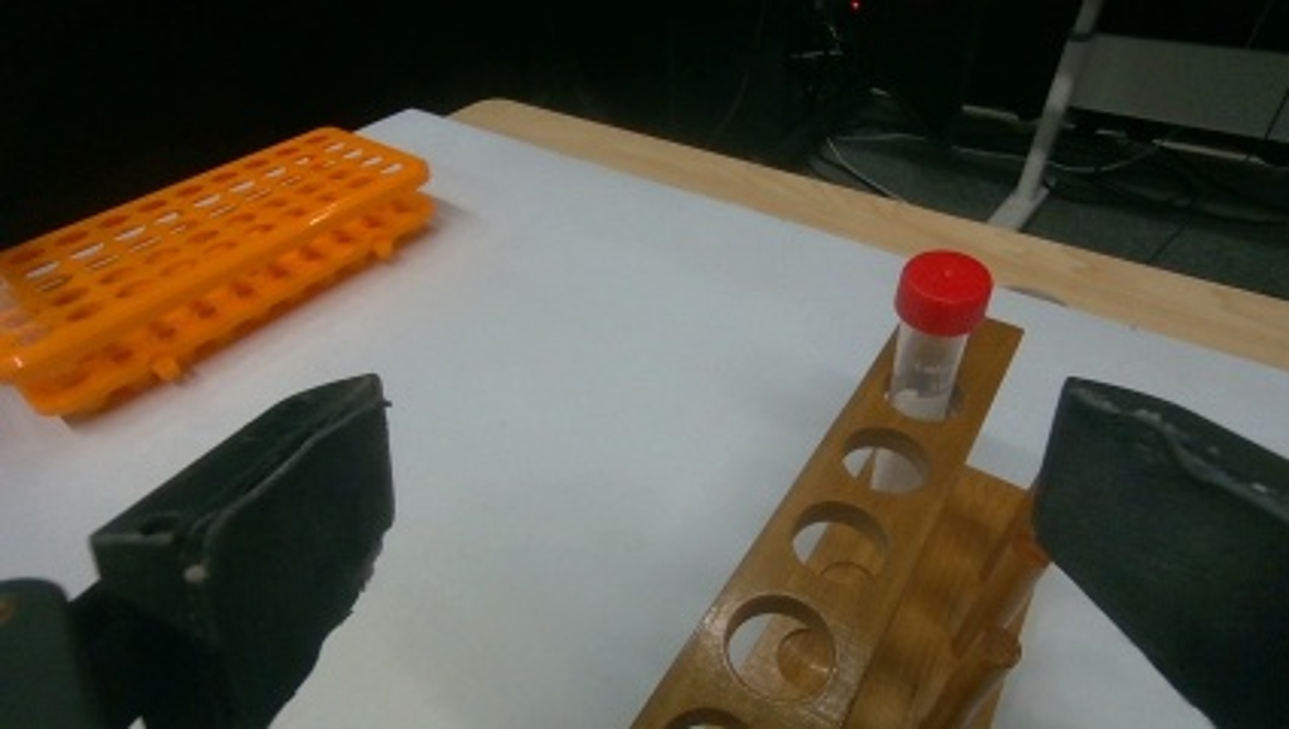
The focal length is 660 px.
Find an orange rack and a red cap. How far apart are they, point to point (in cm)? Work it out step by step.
Orange rack: at (144, 284), depth ≈ 33.9 cm
Red cap: at (946, 280), depth ≈ 15.7 cm
Offset across the image ≈ 33.1 cm
Depth offset = 33.9 − 15.7 = 18.2 cm
Distance = √(offset across the image² + depth offset²) = √(33.1² + 18.2²) = 37.8 cm
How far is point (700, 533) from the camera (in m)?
0.260
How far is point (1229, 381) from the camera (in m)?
0.300
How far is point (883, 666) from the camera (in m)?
0.203
